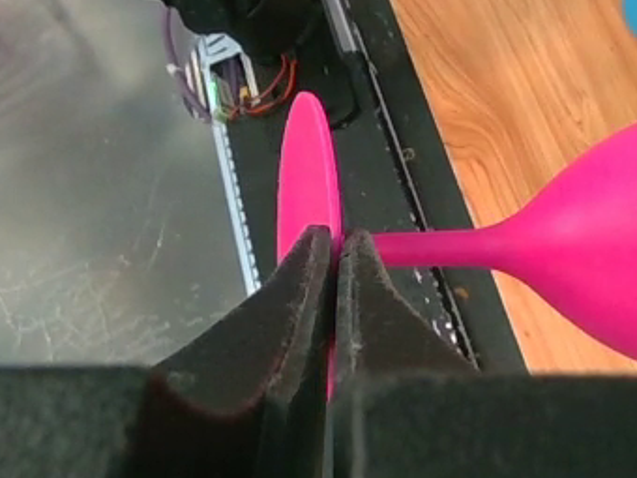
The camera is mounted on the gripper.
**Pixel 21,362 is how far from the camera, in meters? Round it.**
About 0.60m from the camera.

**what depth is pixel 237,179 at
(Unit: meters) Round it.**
About 0.53m.

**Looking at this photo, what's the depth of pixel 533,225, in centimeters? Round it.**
Close to 16cm.

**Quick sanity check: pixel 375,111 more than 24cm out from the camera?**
yes

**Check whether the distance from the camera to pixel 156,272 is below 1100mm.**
yes

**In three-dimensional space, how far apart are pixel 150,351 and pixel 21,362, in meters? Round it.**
About 0.14m, straight-line.

